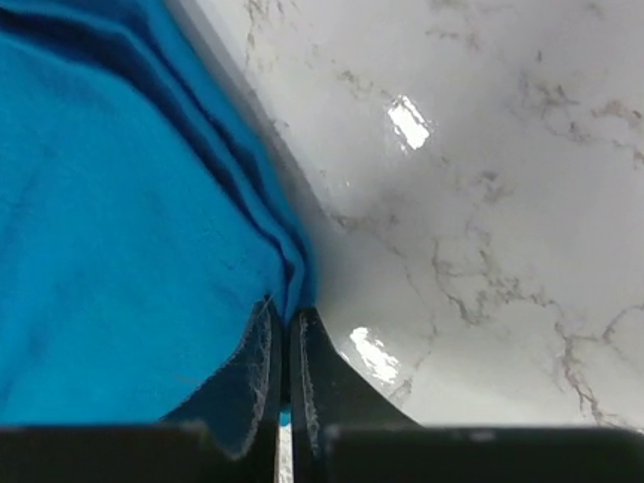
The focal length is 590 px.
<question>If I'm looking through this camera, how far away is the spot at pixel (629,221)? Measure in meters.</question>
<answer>0.105 meters</answer>
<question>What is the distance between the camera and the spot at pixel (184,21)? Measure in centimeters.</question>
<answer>12.6 centimeters</answer>
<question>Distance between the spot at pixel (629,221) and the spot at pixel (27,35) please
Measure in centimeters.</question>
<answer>13.8 centimeters</answer>
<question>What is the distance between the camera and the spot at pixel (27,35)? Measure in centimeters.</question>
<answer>13.7 centimeters</answer>
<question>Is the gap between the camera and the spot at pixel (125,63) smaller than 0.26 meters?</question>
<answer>Yes</answer>
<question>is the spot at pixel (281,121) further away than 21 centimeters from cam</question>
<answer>No</answer>
